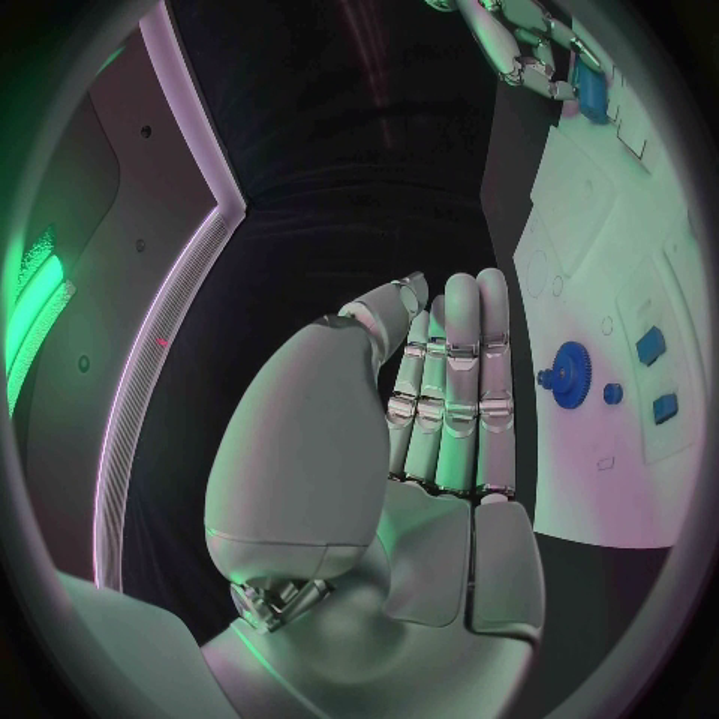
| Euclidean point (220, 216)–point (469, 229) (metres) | 1.689 |
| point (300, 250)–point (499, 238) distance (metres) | 0.938 |
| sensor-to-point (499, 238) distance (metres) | 0.394 |
